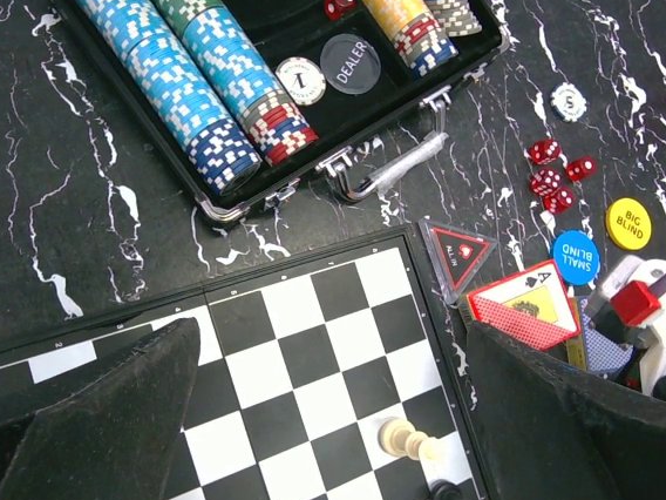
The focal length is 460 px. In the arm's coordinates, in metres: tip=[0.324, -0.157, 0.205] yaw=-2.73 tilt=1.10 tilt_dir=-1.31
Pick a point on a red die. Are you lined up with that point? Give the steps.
Red die: at (546, 151)
Where the gripper would land if lowered vertically: (261, 350)
Error right in the picture ≈ 0.242 m
Error up in the picture ≈ 0.177 m
Picture right, in the arm's axes = (cos(yaw), sin(yaw)) = (cos(-2.73), sin(-2.73)) = (-0.916, -0.400)
Picture up, in the arm's axes = (-sin(yaw), cos(yaw)) = (0.400, -0.916)
Move = error right × picture right + error up × picture up = 0.242 × (-0.916, -0.400) + 0.177 × (0.400, -0.916) = (-0.151, -0.259) m
New position = tip + move = (0.324, -0.157) + (-0.151, -0.259) = (0.173, -0.416) m
Length of the move = √((-0.151)² + (-0.259)²) = 0.300 m
Lined up (within 0.02 m)? 0.300 ≥ 0.02, so no
